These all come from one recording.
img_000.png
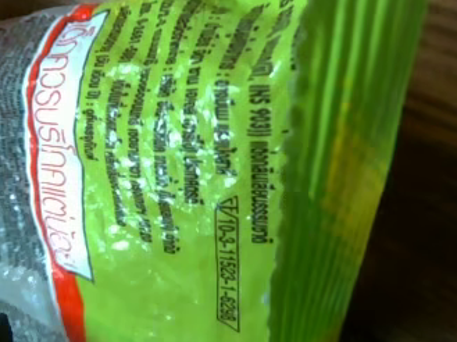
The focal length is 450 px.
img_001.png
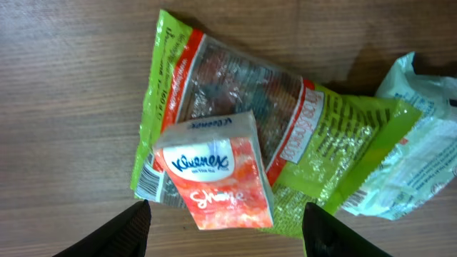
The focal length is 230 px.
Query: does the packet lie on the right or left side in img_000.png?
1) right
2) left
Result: 2) left
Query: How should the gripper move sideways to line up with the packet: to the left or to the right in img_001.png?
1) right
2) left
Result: 1) right
